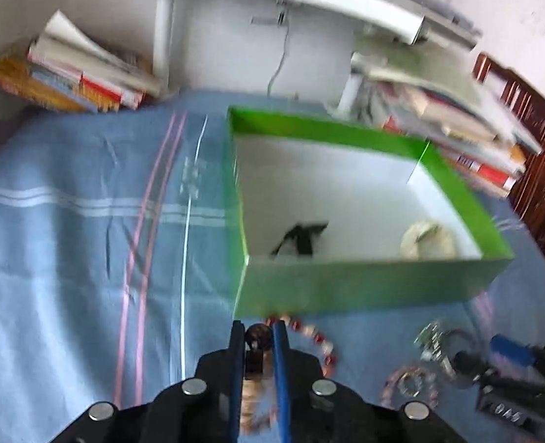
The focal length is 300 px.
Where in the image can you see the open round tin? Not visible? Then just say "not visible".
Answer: not visible
